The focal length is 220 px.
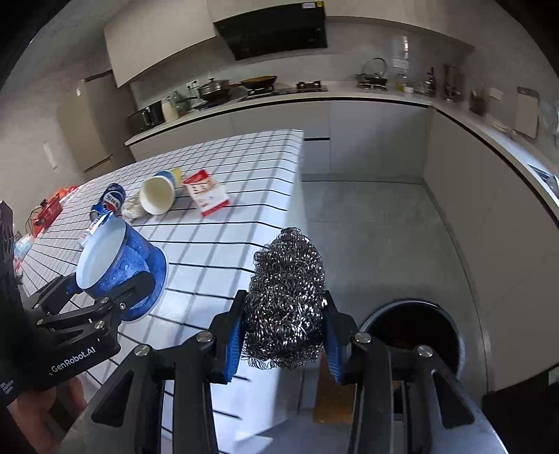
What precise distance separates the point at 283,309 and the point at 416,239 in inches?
57.58

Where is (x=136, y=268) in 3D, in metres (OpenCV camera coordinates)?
(-0.108, 0.021, 0.133)

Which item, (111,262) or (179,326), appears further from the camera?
(179,326)

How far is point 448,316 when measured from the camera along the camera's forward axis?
30.7 cm

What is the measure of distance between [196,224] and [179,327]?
0.164 metres

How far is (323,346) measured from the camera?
3.84 inches

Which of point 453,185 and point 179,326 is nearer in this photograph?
point 179,326

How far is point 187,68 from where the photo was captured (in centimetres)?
154.0

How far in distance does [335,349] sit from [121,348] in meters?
0.250

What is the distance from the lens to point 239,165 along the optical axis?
16.79 inches

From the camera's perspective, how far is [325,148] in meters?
1.589

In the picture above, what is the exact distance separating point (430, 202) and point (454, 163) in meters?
0.502

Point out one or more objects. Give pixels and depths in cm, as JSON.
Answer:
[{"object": "checked table", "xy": [224, 224], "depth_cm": 29.5}, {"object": "trash bin", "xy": [412, 335], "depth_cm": 40.4}, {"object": "steel wool scrubber", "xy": [285, 300], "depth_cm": 9.8}]

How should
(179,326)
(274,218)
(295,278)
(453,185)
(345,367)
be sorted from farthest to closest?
(453,185) → (274,218) → (179,326) → (295,278) → (345,367)

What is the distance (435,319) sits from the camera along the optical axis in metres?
0.332

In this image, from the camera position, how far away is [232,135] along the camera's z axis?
160.0 centimetres

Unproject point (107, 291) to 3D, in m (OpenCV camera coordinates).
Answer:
(-0.115, 0.034, 0.104)

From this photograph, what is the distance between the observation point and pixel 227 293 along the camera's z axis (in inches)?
8.40
